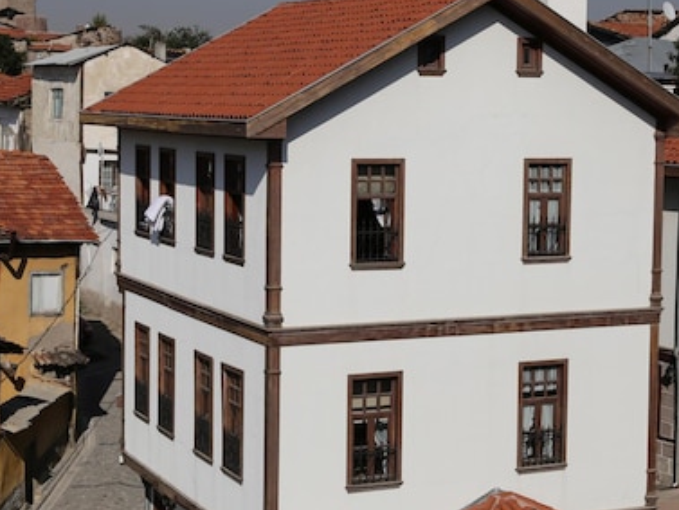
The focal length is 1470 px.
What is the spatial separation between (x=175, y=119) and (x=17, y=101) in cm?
3777

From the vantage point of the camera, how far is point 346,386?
1962 centimetres

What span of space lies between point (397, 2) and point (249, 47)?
10.6 feet

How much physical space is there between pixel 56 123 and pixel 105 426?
18.9 meters

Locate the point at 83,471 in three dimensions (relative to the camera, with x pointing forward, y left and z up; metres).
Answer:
(33.30, 5.73, -4.84)

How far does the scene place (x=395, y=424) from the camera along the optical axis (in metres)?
19.9

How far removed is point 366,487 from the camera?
64.7ft

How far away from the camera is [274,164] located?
19.0 metres

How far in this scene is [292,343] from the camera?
19.2m

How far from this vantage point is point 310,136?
19.2m

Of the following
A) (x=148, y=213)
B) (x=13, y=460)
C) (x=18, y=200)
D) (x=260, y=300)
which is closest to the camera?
(x=260, y=300)

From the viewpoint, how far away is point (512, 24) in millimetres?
20301

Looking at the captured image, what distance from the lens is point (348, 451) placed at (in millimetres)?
19670

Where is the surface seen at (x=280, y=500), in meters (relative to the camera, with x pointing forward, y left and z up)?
(19.36, 0.78, -3.21)

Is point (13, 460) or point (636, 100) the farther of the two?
point (13, 460)

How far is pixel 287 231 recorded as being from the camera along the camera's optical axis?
19155 mm

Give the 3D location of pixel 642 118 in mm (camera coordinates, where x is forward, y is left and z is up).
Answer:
(21273, -4427, 2003)

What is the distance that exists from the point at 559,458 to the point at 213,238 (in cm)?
587

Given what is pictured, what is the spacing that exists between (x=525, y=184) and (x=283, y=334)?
4.13 meters

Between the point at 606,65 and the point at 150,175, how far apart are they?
7617 millimetres

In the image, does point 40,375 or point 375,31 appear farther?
point 40,375

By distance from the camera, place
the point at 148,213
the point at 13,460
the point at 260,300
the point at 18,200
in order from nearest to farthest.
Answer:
the point at 260,300
the point at 148,213
the point at 13,460
the point at 18,200
